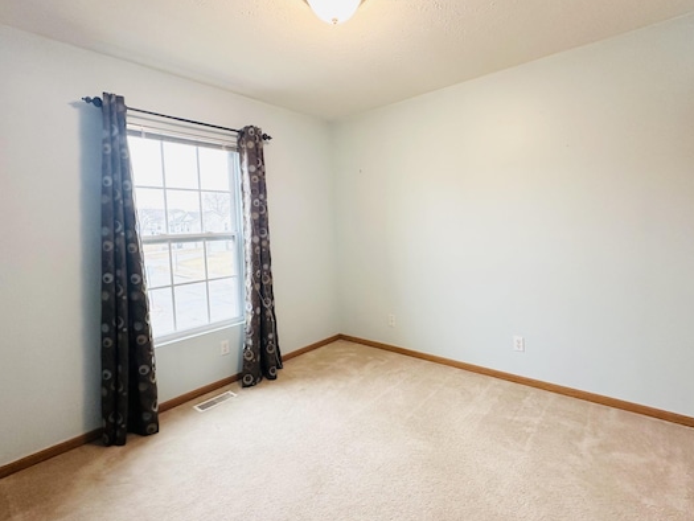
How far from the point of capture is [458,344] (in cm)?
309

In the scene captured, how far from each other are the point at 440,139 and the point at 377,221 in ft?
3.39

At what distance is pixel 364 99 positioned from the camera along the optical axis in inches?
125

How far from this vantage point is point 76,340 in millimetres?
2313

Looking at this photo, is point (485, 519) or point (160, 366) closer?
point (485, 519)

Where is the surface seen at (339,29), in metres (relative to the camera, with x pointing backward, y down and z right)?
(-2.00, -1.37, -0.04)

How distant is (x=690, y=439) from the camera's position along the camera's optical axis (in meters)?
1.92

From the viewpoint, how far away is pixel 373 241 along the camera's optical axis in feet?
12.0

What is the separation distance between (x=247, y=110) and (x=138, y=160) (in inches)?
41.1

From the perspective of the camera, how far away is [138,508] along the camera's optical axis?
1779 millimetres

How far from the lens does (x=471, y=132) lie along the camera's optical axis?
280 cm

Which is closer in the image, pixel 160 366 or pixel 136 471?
pixel 136 471

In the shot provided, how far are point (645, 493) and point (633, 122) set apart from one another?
2.07 meters

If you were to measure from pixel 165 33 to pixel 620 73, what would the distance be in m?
2.83

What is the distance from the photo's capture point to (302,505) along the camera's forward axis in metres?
1.72

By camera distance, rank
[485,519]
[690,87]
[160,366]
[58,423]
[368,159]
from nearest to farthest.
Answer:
1. [485,519]
2. [690,87]
3. [58,423]
4. [160,366]
5. [368,159]

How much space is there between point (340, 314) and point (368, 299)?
1.55 feet

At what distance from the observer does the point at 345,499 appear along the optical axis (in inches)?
68.2

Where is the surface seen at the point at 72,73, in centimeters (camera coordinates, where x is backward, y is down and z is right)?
(-219, -115, -167)

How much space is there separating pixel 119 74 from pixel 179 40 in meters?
0.56

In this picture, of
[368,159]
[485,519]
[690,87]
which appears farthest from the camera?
[368,159]

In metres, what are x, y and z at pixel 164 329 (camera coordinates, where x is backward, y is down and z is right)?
(-2.76, 0.51, -1.36)

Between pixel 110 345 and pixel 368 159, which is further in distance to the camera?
pixel 368 159
